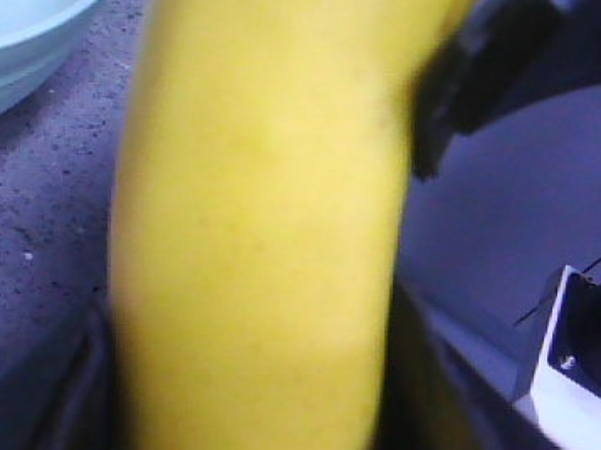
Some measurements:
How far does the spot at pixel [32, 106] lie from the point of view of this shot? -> 33.8 cm
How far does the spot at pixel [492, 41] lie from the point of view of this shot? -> 8.1 cm
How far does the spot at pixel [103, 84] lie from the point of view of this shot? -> 35.8 cm
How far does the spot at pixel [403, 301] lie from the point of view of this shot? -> 11.5 cm
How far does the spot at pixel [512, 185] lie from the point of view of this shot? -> 114.4 cm
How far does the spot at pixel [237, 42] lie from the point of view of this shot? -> 8.9 cm
